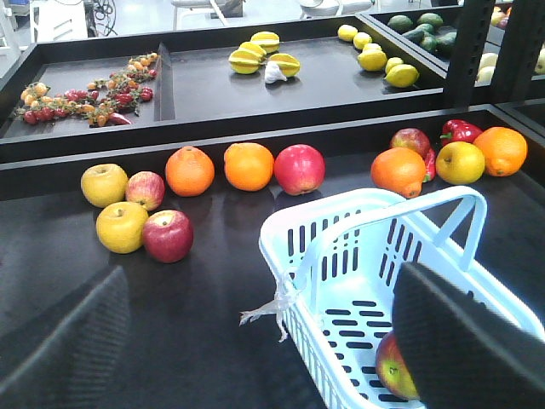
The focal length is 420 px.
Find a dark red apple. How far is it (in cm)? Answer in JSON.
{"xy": [411, 138], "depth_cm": 82.4}
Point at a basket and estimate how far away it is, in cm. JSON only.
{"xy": [324, 246], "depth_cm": 35.6}
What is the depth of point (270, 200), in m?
0.79
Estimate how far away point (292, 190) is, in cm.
76.8
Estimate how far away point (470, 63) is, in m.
0.87
